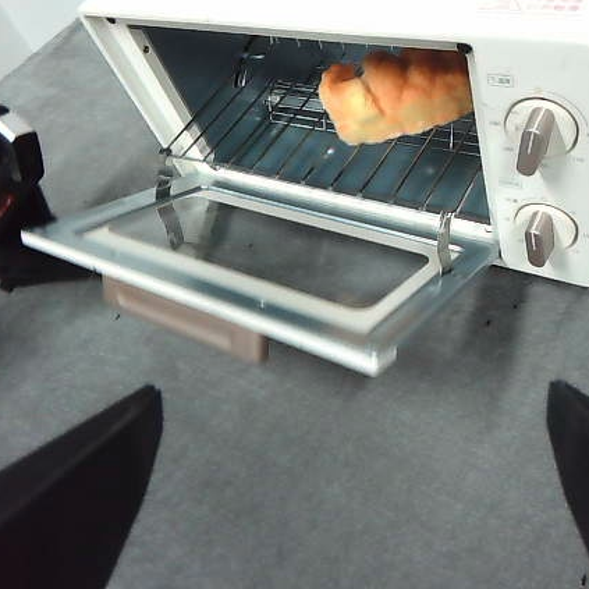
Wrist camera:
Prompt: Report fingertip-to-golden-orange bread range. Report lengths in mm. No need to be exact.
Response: 275mm

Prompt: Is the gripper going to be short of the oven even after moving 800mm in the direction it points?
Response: No

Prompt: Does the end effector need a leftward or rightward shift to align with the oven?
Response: Left

